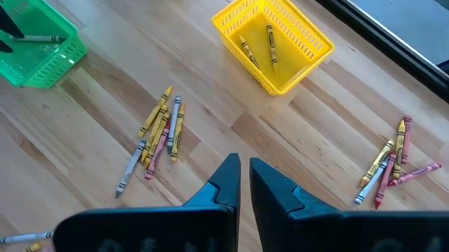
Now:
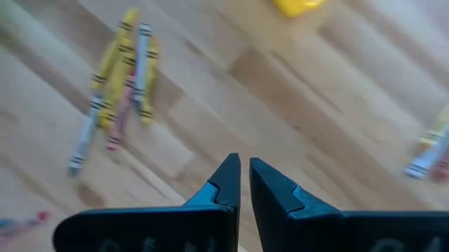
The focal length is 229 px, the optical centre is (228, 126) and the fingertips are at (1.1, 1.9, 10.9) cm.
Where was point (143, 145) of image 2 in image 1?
[169, 177]
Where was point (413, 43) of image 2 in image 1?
[350, 114]
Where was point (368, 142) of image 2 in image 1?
[327, 179]
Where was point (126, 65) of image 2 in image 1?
[163, 121]
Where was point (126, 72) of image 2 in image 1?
[163, 126]
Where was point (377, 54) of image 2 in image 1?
[328, 120]
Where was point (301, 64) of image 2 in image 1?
[279, 124]
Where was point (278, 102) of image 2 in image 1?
[264, 149]
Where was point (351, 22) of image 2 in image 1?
[310, 98]
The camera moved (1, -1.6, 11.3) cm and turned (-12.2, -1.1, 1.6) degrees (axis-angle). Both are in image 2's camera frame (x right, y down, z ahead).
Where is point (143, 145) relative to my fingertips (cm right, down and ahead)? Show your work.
Same point in image 1: (169, 177)
Lens distortion: small
With the camera's turn undone = (169, 177) rotated by (12.2, 1.1, -1.6) degrees = (176, 129)
Disparity in x = 176 - 143 = 33 px
Pixels from centre = 176 - 228 = -52 px
Depth = (focal length · move right - pixels from centre · move ahead) / disparity = (229 · 1 - (-52) · 11.3) / 33 = (229 - (-587.6)) / 33 = 816.6 / 33 = 24.7 cm
Right of the camera ≈ -9.3 cm
Down from the camera ≈ 2.2 cm
Offset = (right, down, depth) - fingertips = (-9.3, 2.2, 24.7) - (1.1, 1.9, 10.9) = (-10.4, 0.3, 13.8) cm
Between the fingers? no
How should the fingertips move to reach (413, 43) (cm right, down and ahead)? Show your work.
Same point in image 1: (350, 114)
Lens distortion: small
With the camera's turn undone = (350, 114) rotated by (12.2, 1.1, -1.6) degrees = (359, 60)
Disparity in x = 359 - 413 = -54 px
Pixels from centre = 359 - 228 = 131 px
Depth = (focal length · move right - pixels from centre · move ahead) / disparity = (229 · 1 - 131 · 11.3) / (-54) = (229 - 1480.3) / (-54) = -1251.3 / (-54) = 23.2 cm
Right of the camera ≈ 19.1 cm
Down from the camera ≈ -8.5 cm
Offset = (right, down, depth) - fingertips = (19.1, -8.5, 23.2) - (1.1, 1.9, 10.9) = (18.0, -10.4, 12.3) cm
Between the fingers? no
